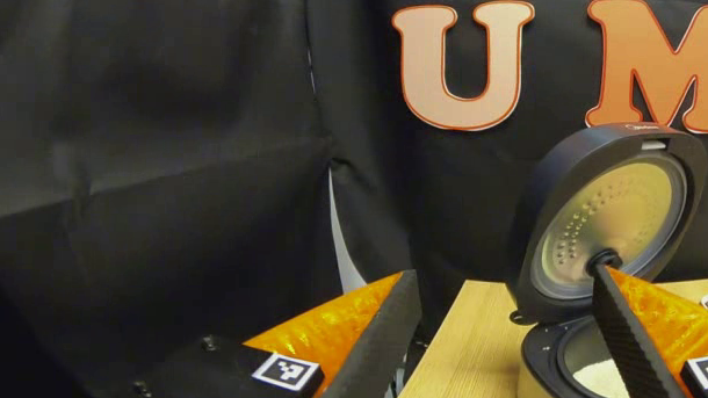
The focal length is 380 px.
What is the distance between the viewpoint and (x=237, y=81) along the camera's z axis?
71.0 centimetres

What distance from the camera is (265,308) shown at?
2.639 ft

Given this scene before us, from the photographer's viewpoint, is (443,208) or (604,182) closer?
(604,182)

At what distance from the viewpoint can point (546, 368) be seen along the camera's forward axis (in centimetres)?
30.0

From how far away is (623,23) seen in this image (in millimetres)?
481

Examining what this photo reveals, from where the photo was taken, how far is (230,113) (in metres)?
0.705

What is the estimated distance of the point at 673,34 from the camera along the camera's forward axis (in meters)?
0.435

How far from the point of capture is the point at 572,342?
1.044 ft

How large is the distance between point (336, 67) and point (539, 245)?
73.7 centimetres

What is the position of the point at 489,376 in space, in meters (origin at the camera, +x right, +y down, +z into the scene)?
(0.166, 0.317, 0.485)

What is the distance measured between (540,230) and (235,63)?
0.670 meters

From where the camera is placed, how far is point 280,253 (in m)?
0.841

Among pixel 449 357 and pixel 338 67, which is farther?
pixel 338 67

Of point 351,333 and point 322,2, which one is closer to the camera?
point 351,333

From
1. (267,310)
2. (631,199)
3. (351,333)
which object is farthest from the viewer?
(267,310)

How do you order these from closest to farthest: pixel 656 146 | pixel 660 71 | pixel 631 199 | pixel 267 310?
1. pixel 656 146
2. pixel 631 199
3. pixel 660 71
4. pixel 267 310

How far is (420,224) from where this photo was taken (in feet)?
3.159

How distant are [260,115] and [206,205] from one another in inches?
10.07

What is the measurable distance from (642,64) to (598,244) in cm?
48.3

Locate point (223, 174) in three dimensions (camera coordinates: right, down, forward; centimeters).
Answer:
(-25.7, -3.8, 69.5)

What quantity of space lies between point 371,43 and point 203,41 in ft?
1.379

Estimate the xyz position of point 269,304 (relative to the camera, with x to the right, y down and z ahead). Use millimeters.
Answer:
(-209, 275, 816)

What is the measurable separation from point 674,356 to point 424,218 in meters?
0.884
